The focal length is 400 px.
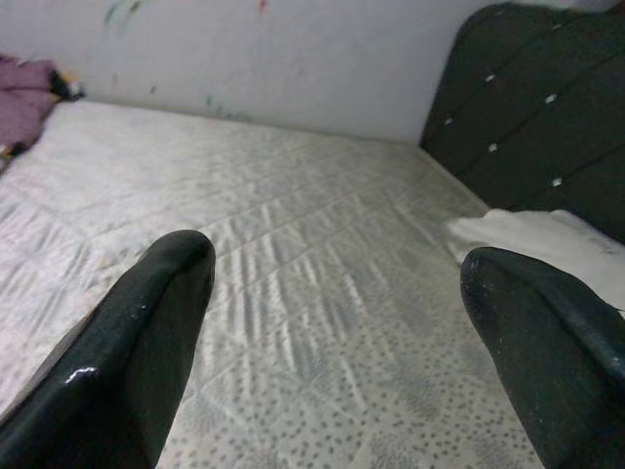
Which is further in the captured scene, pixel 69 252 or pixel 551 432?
pixel 69 252

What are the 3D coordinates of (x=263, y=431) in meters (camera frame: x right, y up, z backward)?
(-0.063, -0.238, -0.472)

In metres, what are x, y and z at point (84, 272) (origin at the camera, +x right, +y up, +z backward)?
(-0.374, -0.063, -0.637)

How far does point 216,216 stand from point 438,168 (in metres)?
0.907

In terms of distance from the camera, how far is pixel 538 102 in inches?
42.14

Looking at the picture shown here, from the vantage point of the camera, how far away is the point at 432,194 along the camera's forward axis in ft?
4.045

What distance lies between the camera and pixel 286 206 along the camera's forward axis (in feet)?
3.149

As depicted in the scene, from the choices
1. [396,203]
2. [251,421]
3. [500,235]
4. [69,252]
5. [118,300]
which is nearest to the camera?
[118,300]

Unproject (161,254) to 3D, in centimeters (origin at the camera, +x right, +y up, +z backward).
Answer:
(-3.3, -0.5, -8.4)

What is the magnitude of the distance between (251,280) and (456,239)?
47.2 cm

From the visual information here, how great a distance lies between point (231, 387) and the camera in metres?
0.514

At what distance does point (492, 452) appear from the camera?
514 millimetres

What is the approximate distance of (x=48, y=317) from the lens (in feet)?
1.798

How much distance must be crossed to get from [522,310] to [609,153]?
1038 millimetres

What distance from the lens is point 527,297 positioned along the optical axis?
7.7cm

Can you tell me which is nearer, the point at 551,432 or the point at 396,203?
the point at 551,432

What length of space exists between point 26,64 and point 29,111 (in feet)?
0.774

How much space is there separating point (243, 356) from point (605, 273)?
0.609 metres

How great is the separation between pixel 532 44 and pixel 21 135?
1350 millimetres

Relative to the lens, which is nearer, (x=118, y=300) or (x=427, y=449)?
(x=118, y=300)

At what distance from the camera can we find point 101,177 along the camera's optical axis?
0.897 metres

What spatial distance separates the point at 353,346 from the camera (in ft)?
2.032

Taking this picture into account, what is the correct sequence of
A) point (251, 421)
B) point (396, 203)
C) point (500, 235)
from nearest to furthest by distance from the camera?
point (251, 421), point (500, 235), point (396, 203)
